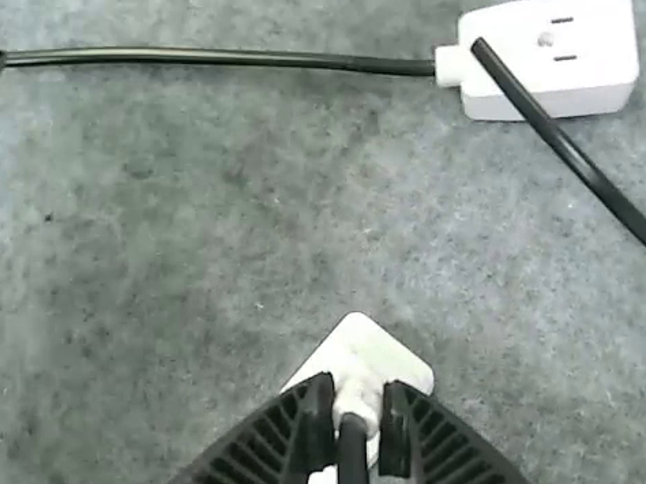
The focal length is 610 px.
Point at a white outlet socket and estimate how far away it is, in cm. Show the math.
Location: (552, 52)
Opposite edges: (438, 70), (637, 48)
Apparent size = sqrt((637 - 438)**2 + (70 - 48)**2) = 200 px
True size ~ 5.6 cm
Depth = focal length * true size / apparent size = 610 * 5.6 / 200 = 17.1 cm
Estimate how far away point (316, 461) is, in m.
0.117
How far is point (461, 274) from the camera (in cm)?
18.6
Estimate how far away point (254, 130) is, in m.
0.189
